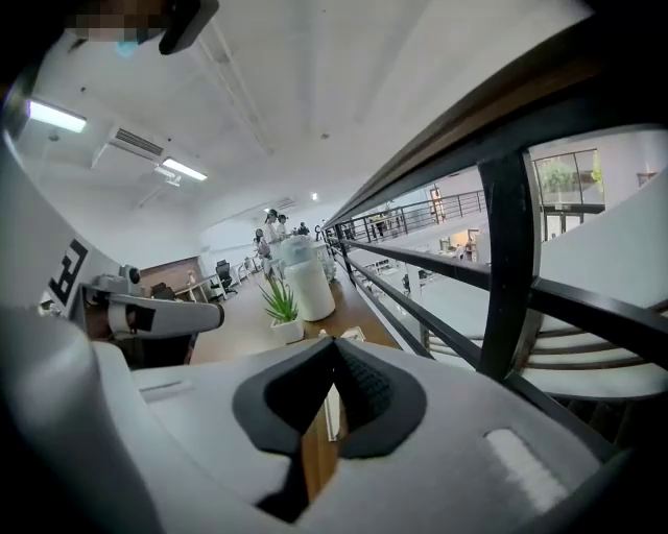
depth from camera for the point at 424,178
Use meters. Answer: 0.225 meters.
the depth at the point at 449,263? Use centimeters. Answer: 24.8 centimeters.
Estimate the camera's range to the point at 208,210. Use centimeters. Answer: 374.2 centimeters.
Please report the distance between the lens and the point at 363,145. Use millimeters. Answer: 3410 millimeters.
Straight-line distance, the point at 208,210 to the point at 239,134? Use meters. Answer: 2.377 meters.
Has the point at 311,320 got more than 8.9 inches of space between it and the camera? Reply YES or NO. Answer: YES.
